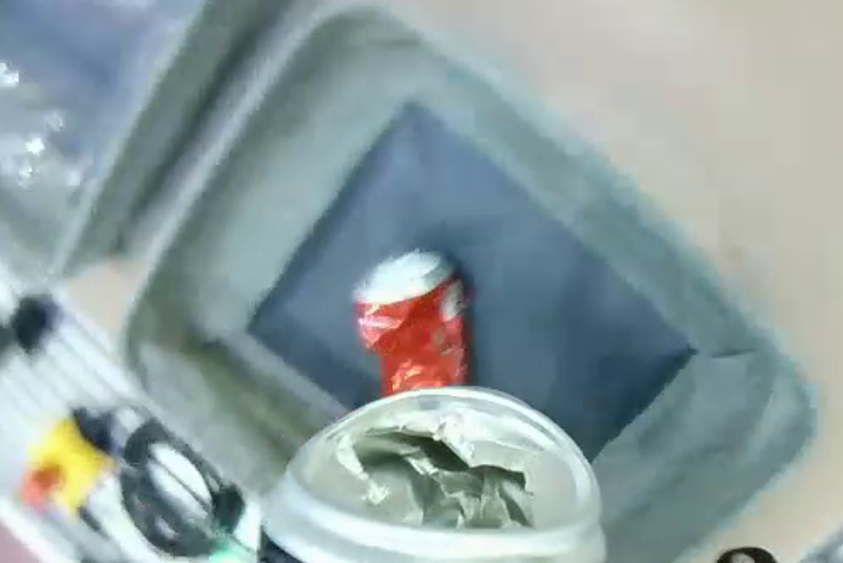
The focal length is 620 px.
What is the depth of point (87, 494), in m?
0.57
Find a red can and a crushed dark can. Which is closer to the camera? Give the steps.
Red can: at (413, 327), depth ≈ 28.8 cm
Crushed dark can: at (430, 536), depth ≈ 9.6 cm
Compare the depths: 9.6 < 28.8
Closer: crushed dark can
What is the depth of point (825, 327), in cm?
32.3
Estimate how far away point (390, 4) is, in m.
0.29
